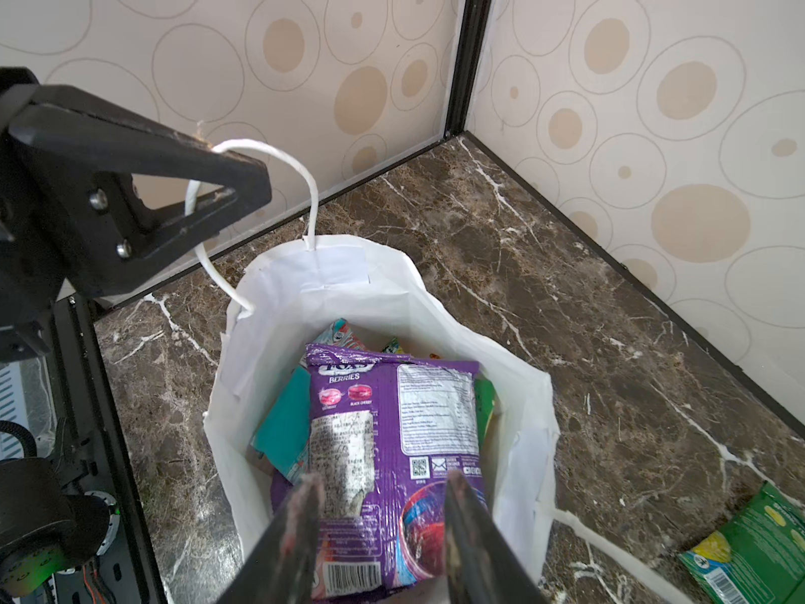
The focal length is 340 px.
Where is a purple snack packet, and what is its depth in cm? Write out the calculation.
Position in the image: (392, 405)
Opposite edges: (311, 471), (479, 466)
Apparent size = sqrt((479 - 311)^2 + (471 - 466)^2) = 168 px
Actual size: about 11.2 cm
Distance = focal length * actual size / apparent size = 340 * 11.2 / 168 = 22.7 cm
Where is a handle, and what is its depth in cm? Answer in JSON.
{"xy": [225, 284], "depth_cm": 18.6}
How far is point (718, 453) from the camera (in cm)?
41.0
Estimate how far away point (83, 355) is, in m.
0.474
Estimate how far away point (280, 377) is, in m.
0.284
